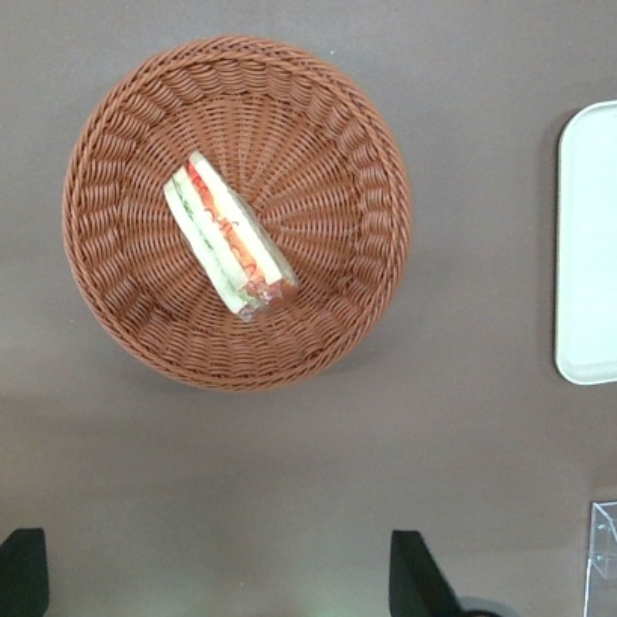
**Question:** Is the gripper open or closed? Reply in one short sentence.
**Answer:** The gripper is open.

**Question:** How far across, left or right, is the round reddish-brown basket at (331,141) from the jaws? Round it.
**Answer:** 7 centimeters to the right

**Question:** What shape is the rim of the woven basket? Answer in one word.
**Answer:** Round

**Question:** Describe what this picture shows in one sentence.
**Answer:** A wrapped sandwich lies in a brown wicker basket on a grey surface, with part of a white tray and a clear plastic object at the right edge and two dark gripper fingers at the bottom.

